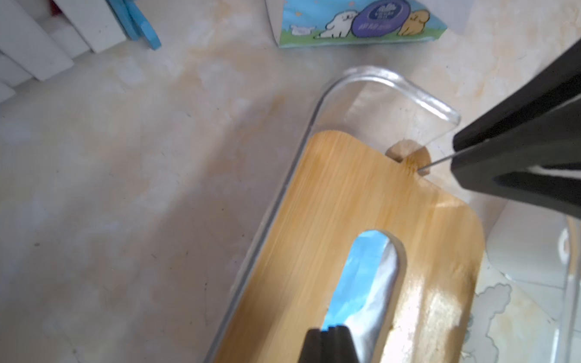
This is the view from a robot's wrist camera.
In this picture, how far from the camera is the spot at pixel [223, 114]? Answer: Close to 196 mm.
Measure the spot at pixel [260, 75] to the bamboo lid @ [331, 202], straight line. Answer: 115 mm or so.
The spot at pixel [332, 249] vs the spot at pixel [162, 247]: is the first one farther from the camera? Answer: Nope
Please determine how far apart the spot at pixel [223, 114] and the spot at pixel [88, 55] are. Answer: About 82 mm apart.
Depth to the spot at pixel [460, 325], please. Answer: Depth: 130 mm.
Is the spot at pixel [260, 75] nearer to the point the photo was taken from than the spot at pixel [197, 300]? Answer: Nope
So how far away from us is the bamboo lid @ [331, 202] in this picture? Answer: It's 128 mm away.
Straight-line distance, the spot at pixel [460, 325] to the spot at pixel [332, 249]? Answer: They're about 72 mm apart.
